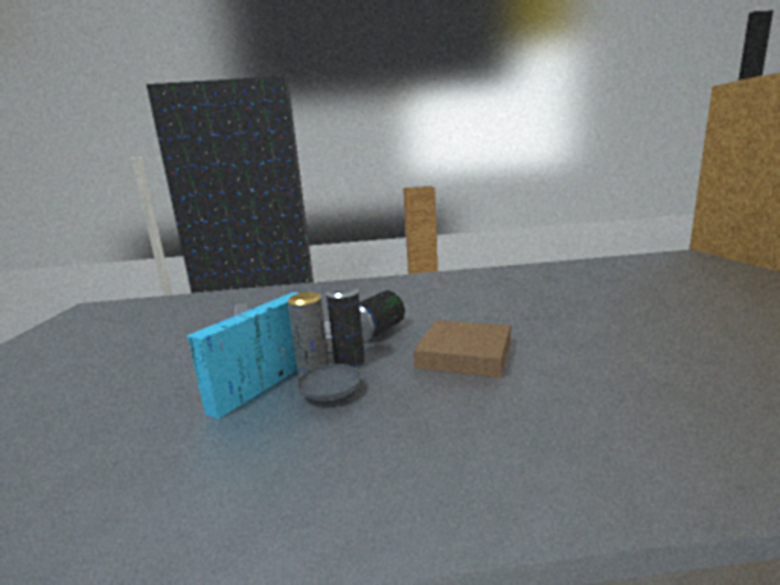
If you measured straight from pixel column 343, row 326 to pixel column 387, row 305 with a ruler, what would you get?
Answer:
165 mm.
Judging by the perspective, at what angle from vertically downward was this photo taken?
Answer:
73 deg.
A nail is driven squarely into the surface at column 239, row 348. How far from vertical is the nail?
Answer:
90 deg.
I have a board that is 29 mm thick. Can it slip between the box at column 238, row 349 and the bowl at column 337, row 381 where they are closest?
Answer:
Yes.
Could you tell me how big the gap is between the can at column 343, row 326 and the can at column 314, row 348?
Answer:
9 mm.
